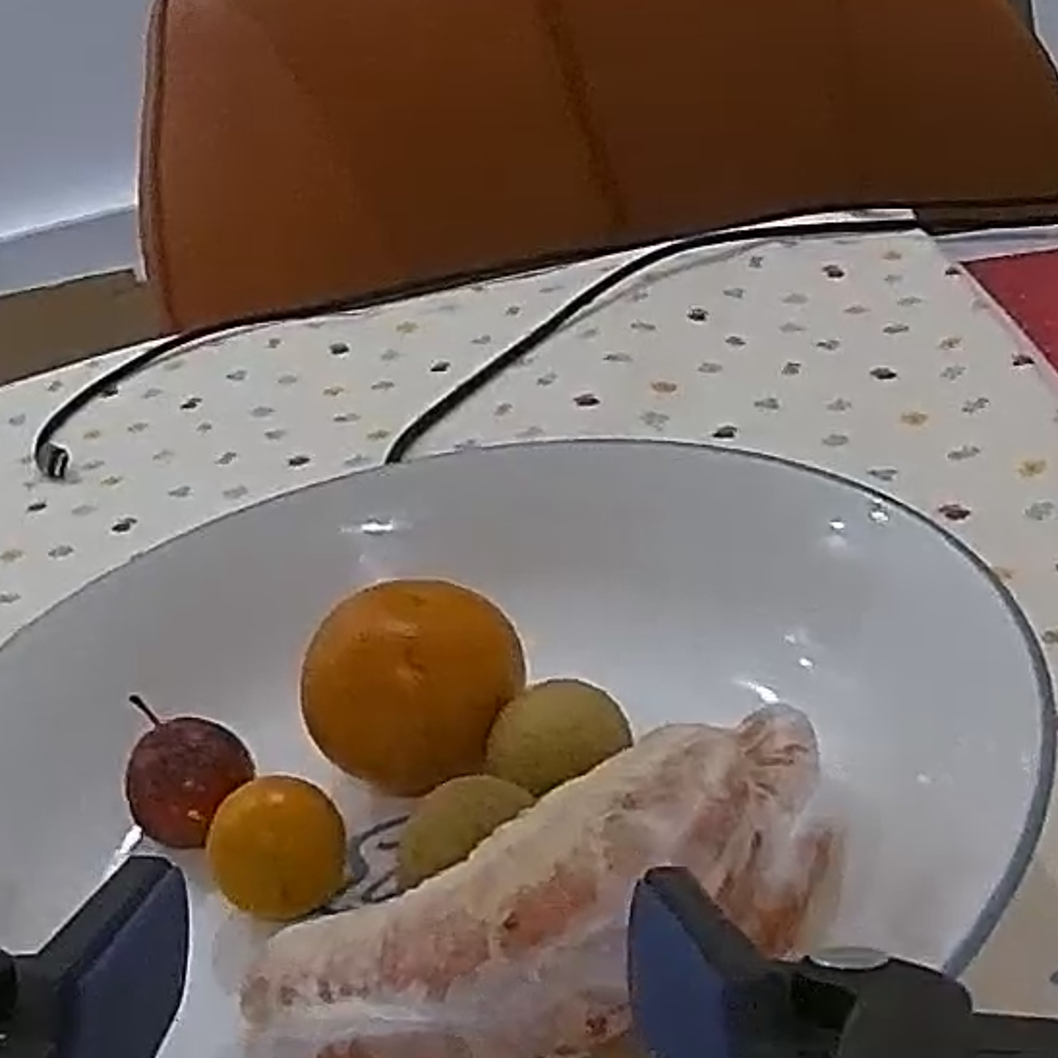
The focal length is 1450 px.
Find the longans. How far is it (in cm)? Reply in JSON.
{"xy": [558, 732], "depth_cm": 25.1}
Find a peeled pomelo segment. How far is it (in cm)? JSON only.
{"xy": [558, 915], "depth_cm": 19.3}
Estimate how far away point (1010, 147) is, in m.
0.663
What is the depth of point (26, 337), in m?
1.758
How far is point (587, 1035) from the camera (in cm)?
19.3
